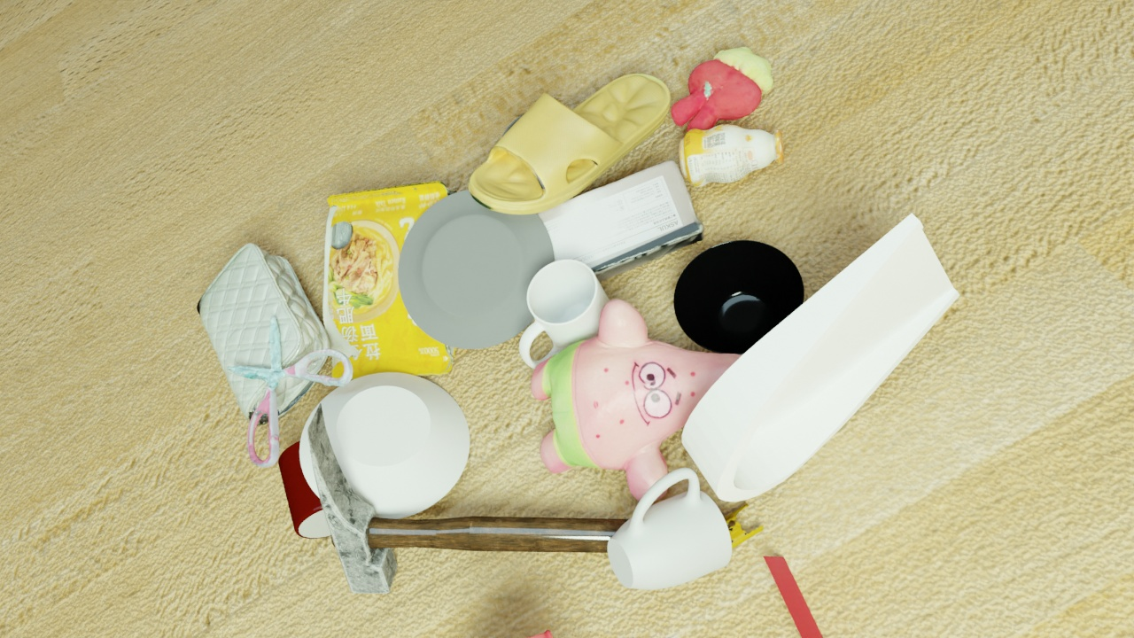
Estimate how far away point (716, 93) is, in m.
0.91
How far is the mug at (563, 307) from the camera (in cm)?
83.8
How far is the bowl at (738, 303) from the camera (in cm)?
80.5
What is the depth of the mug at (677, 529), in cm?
69.4
